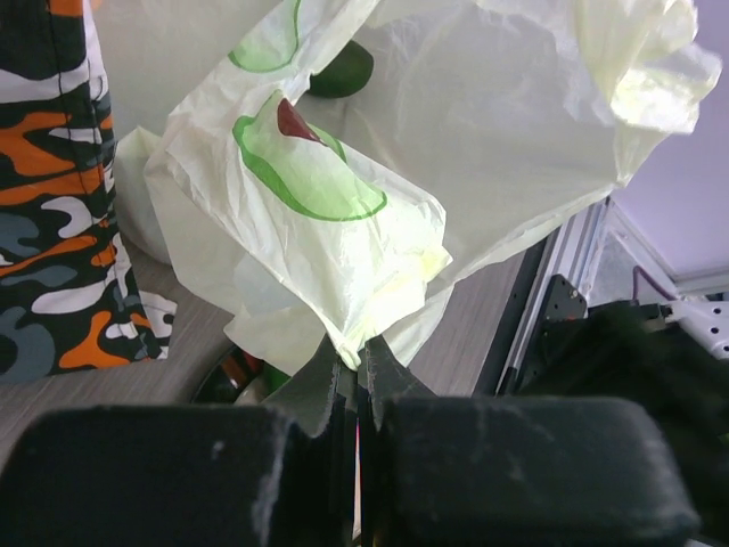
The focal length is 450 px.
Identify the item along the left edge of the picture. It is a piece of fabric with an orange, black, grey and white camouflage pattern.
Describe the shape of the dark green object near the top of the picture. The visible part of it is smooth and rounded, like the end of an oval.
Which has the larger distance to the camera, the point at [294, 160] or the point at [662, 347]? The point at [662, 347]
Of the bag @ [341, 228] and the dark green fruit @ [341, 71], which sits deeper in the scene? The dark green fruit
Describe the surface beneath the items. The items are on a greyish-brown surface with a wood-like grain.
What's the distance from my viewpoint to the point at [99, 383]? 12.2 in
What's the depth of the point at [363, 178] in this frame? 5.2 in
